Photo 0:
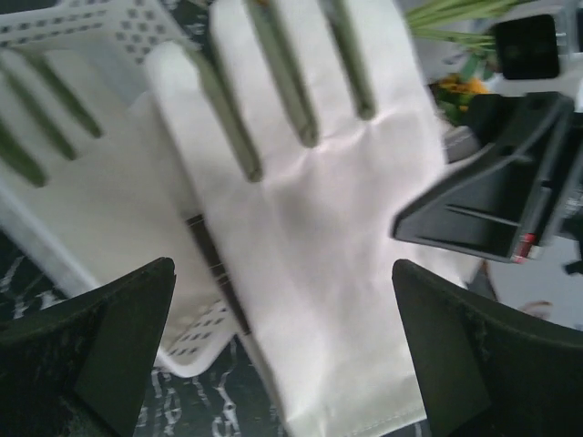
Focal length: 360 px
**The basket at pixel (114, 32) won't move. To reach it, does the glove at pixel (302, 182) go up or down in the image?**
up

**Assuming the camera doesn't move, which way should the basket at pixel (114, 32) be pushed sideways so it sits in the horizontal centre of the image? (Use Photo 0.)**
right

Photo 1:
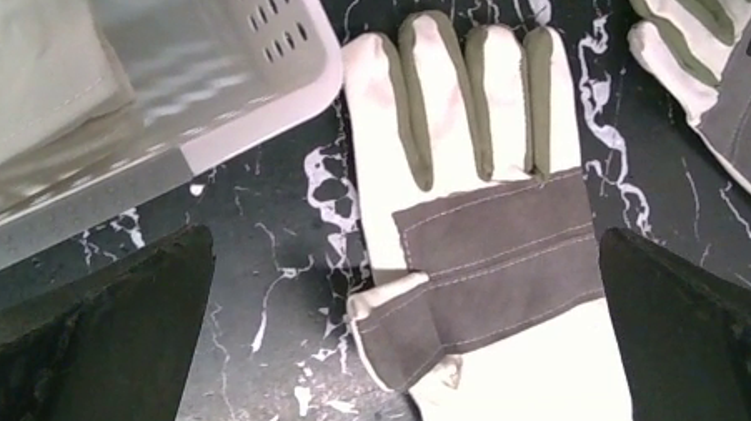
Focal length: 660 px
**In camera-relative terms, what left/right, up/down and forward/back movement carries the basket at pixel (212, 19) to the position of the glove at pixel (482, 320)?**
right 125 millimetres, then down 144 millimetres, then forward 39 millimetres

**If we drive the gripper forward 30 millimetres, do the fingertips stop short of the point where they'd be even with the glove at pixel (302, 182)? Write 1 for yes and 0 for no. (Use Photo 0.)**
1

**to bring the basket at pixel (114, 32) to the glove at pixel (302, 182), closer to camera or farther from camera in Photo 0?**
closer

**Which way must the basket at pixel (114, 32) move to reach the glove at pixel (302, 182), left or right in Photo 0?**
right

